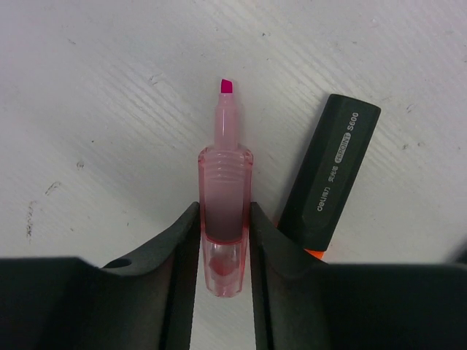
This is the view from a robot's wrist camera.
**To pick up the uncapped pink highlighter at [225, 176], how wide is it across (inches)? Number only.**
1.0

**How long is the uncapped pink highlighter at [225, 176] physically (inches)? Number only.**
4.5

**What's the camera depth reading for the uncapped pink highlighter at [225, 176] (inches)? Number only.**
5.3

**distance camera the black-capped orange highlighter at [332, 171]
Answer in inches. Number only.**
5.1

